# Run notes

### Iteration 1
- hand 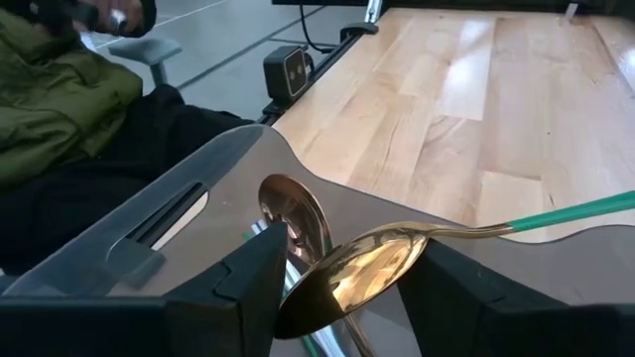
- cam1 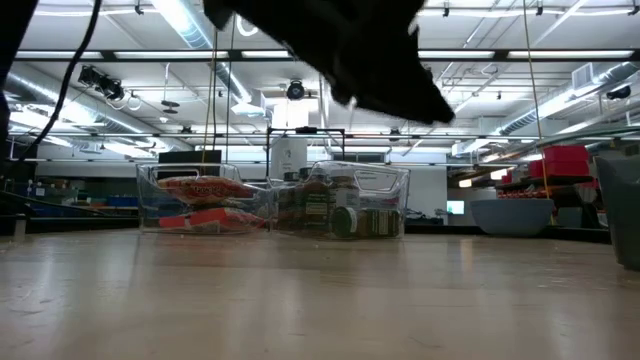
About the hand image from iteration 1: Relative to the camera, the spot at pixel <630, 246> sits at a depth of seven inches.
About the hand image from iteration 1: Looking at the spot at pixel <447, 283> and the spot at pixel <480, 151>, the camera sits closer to the spot at pixel <447, 283>.

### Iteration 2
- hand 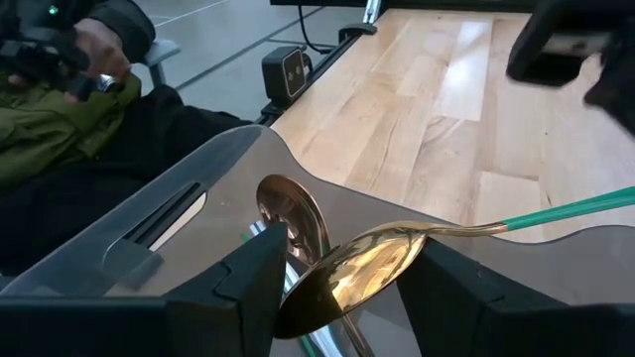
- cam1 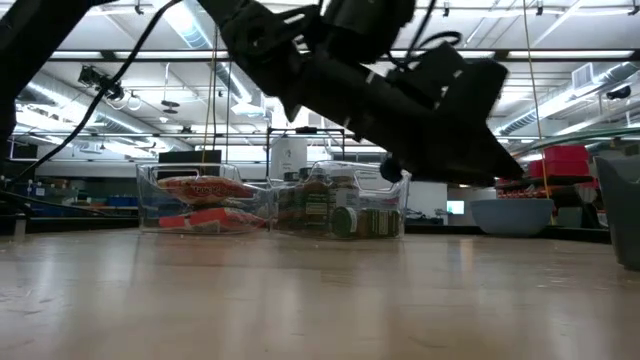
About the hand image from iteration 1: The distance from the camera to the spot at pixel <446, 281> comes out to three inches.
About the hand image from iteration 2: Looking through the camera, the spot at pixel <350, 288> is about four inches away.
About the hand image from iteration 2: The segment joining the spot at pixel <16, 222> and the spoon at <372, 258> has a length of twenty-six inches.
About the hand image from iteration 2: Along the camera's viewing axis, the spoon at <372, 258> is four inches out.
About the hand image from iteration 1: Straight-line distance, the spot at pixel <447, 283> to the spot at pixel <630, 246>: eight inches.
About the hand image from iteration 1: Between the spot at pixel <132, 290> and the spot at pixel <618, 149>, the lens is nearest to the spot at pixel <132, 290>.
